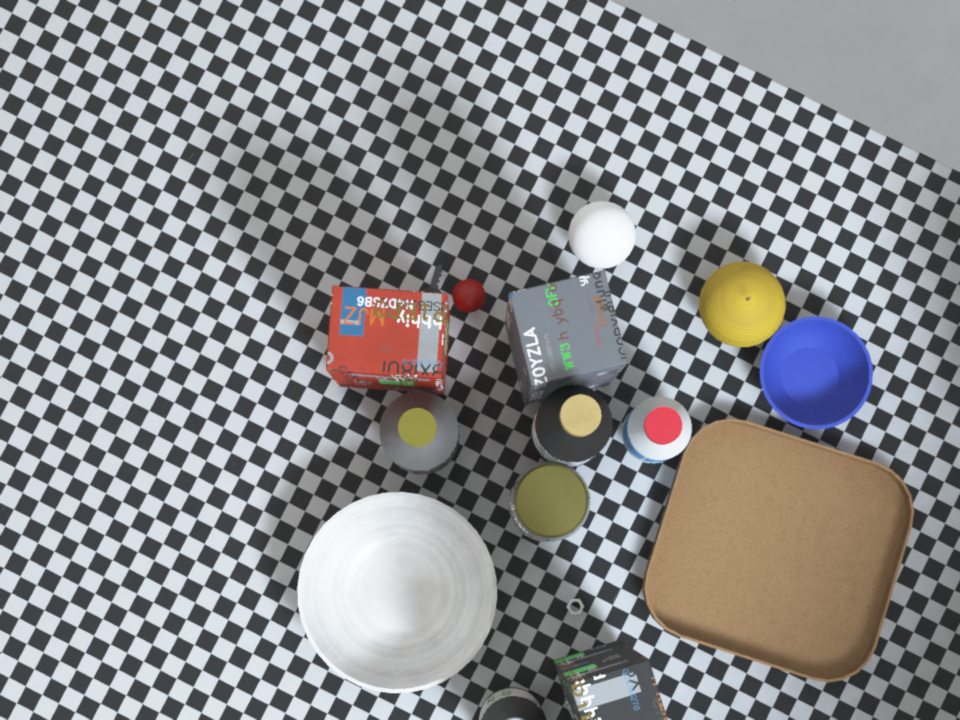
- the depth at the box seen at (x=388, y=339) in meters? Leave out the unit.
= 1.50
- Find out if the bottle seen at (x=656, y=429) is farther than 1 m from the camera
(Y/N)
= Y
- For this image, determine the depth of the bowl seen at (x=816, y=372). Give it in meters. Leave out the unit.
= 1.66
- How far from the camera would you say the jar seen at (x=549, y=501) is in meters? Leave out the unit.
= 1.54
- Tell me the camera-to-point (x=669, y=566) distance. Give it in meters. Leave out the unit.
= 1.64
